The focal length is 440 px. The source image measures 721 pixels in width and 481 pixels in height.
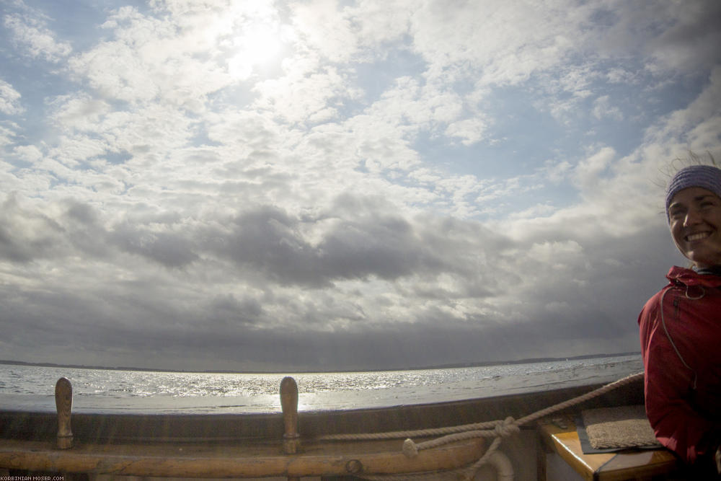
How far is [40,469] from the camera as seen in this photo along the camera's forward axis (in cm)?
309

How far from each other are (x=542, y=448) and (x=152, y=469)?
2668 millimetres

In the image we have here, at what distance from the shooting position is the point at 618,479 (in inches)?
84.1

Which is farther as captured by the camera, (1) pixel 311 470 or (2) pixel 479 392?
(2) pixel 479 392

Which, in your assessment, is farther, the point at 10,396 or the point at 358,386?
the point at 358,386

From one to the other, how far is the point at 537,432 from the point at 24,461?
3665 millimetres

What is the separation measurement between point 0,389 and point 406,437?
34.8 meters

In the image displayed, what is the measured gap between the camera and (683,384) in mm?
2137

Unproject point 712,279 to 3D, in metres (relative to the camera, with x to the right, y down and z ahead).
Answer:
(1.73, 0.19, 2.18)

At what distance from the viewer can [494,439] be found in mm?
3055

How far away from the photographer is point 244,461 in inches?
112

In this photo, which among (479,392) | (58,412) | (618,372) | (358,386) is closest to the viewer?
(58,412)

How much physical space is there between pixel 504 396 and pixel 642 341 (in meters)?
1.18

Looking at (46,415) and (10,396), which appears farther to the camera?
(10,396)

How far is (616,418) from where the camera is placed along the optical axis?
2.92 metres

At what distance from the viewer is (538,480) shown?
122 inches

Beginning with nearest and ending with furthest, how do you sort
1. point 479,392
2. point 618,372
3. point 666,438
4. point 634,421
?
point 666,438 < point 634,421 < point 479,392 < point 618,372

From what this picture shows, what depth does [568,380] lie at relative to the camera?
4.94 metres

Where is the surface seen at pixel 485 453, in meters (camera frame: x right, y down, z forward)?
(0.86, 1.46, 3.04)

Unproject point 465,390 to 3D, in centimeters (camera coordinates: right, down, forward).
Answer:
(132, 189, 559)

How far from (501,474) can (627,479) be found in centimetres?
91

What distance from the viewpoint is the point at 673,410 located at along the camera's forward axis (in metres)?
2.13

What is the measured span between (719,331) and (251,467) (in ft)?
8.79
